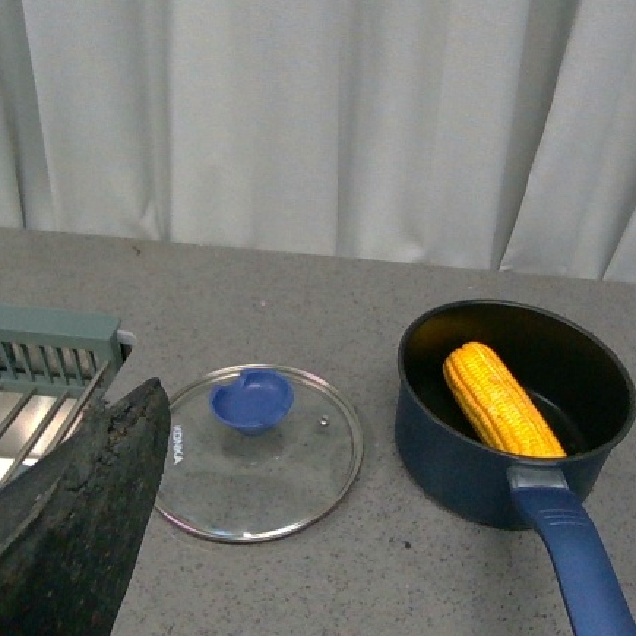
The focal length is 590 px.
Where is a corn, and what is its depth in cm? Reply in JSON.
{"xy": [508, 423], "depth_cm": 40.9}
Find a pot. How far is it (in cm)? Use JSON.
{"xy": [573, 376], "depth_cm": 47.6}
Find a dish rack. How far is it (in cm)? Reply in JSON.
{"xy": [0, 380], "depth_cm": 59.1}
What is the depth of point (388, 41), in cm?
58.0
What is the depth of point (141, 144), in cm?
66.9
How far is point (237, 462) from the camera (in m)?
0.445
